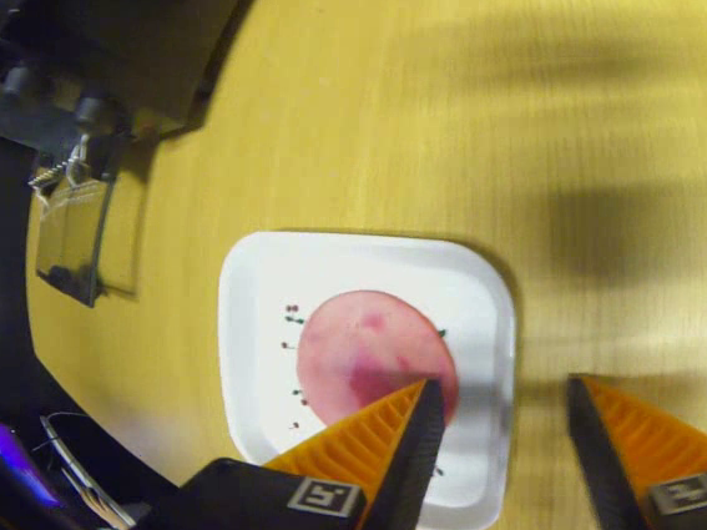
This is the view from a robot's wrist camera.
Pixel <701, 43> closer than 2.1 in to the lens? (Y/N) N
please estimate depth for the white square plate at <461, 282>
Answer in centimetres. Maybe 16.6 cm.
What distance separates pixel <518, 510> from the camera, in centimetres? It's 15.7 cm away.
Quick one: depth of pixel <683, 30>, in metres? Looks like 0.107 m.
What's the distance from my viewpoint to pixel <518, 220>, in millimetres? Around 155 mm.
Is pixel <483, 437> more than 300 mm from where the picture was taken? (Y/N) N
